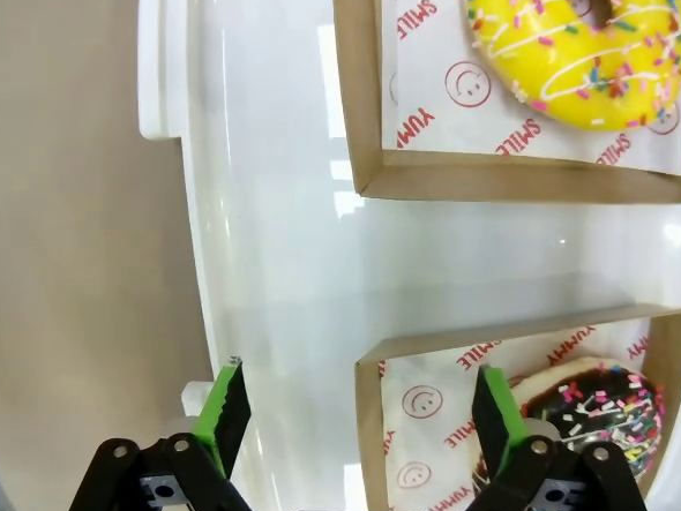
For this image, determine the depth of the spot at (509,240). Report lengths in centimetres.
15.4 centimetres
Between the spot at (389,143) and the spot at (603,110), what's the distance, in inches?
3.0 inches
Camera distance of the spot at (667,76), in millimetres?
103 millimetres
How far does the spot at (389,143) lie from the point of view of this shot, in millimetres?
147 millimetres
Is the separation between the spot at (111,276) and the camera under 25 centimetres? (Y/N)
Y
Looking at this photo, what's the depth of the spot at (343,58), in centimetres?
12.1 centimetres
